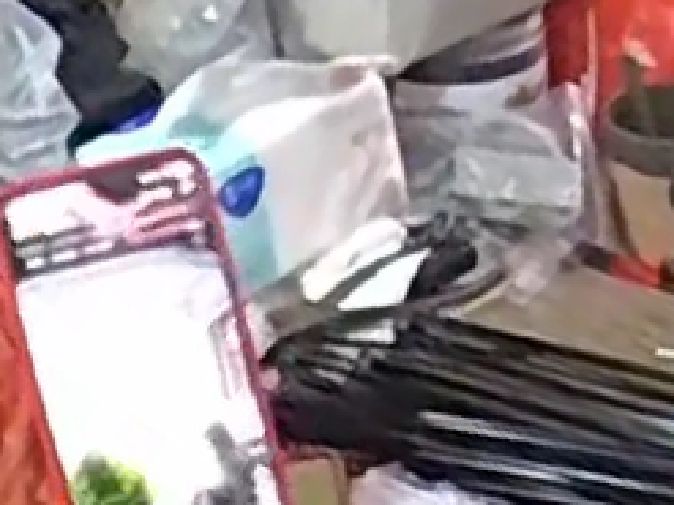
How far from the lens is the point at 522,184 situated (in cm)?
92.0

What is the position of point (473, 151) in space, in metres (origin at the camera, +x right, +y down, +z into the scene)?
(0.076, -0.057, 0.930)

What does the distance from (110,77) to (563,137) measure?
254mm

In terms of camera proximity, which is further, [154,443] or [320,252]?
[320,252]

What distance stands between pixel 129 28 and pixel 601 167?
0.274m

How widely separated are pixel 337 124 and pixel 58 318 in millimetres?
316

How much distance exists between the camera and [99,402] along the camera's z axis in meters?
0.578

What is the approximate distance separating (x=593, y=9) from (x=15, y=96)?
1.212 feet

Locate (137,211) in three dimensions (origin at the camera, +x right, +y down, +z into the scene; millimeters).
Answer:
(-69, -14, 587)

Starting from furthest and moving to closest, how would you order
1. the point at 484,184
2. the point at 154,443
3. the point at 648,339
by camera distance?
the point at 484,184
the point at 648,339
the point at 154,443

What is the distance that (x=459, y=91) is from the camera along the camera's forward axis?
95.5cm

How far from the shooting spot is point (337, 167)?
2.891ft

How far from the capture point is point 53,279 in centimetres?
57.8

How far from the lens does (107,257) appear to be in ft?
1.916

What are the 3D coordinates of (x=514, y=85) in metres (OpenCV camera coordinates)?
(0.102, -0.096, 0.956)

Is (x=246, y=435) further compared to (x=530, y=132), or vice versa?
(x=530, y=132)

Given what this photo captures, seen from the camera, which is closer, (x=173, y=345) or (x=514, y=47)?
(x=173, y=345)

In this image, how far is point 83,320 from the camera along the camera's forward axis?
0.579 meters

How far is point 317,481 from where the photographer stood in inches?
26.50

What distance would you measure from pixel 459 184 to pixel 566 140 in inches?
2.64

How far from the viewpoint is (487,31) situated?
37.64 inches

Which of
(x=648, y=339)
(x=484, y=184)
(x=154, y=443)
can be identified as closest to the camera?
(x=154, y=443)

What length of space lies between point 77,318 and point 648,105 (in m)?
0.451
